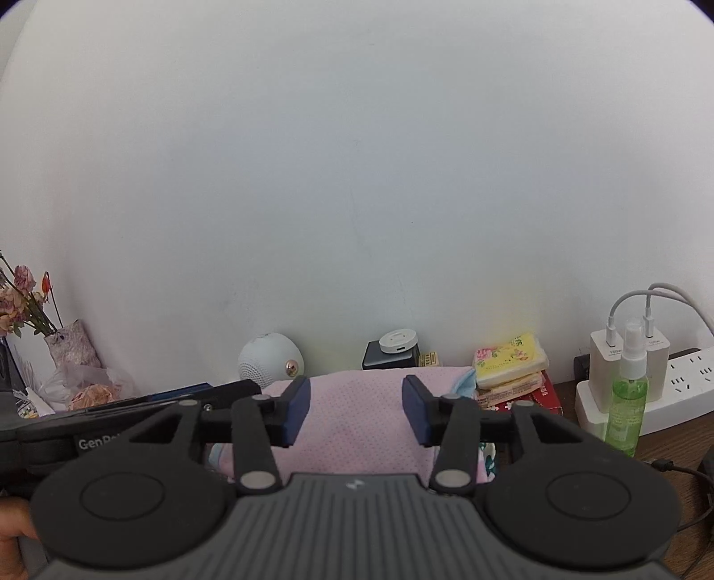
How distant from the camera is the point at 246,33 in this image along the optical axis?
0.999 ft

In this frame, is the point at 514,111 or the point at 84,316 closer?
the point at 514,111

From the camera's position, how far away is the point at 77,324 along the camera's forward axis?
0.64 meters

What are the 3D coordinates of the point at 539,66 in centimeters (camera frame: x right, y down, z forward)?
(17.7, -23.0, 22.6)

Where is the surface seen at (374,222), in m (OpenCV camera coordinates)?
(0.019, -0.084, 0.341)

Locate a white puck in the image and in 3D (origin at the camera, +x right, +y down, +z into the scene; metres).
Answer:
(393, 350), at (0.036, 0.048, 0.325)

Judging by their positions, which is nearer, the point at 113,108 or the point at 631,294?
the point at 631,294

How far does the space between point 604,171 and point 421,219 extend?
0.20 m

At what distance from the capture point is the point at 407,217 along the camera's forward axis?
1.074 feet

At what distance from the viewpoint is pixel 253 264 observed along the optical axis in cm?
41.0

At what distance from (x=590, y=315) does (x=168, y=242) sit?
1.883 feet

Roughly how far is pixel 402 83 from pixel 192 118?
291 mm

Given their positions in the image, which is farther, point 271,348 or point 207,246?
point 207,246

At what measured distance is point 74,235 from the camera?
562mm

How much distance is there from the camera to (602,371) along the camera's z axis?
0.688 feet

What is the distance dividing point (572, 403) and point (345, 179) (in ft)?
1.09

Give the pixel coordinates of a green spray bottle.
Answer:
(627, 397)

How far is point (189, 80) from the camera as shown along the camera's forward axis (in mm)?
352

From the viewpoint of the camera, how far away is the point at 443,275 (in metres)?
0.33
